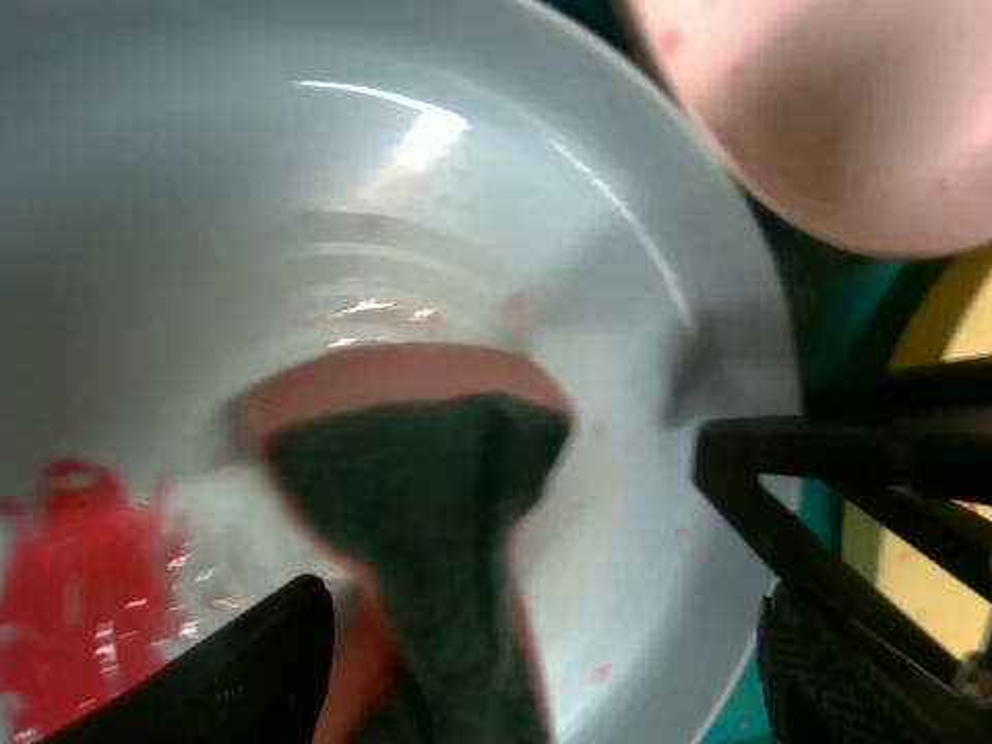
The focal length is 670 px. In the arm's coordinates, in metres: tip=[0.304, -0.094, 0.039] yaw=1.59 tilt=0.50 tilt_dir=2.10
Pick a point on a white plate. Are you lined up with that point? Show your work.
White plate: at (195, 174)
Spot straight below the gripper: (501, 563)
Gap right in the picture: about -0.040 m
Gap up in the picture: about 0.061 m
Picture right, in the arm's axes = (cos(yaw), sin(yaw)) = (cos(1.59), sin(1.59)) = (-0.019, 1.000)
Picture up, in the arm's axes = (-sin(yaw), cos(yaw)) = (-1.000, -0.019)
Move = gap right * picture right + gap up * picture up = -0.040 * (-0.019, 1.000) + 0.061 * (-1.000, -0.019) = (-0.060, -0.041) m
New position = tip + move = (0.304, -0.094) + (-0.060, -0.041) = (0.244, -0.135) m
Length of the move = sqrt((-0.060)^2 + (-0.041)^2) = 0.073 m
Lined up (within 0.02 m)? 0.073 >= 0.02, so no
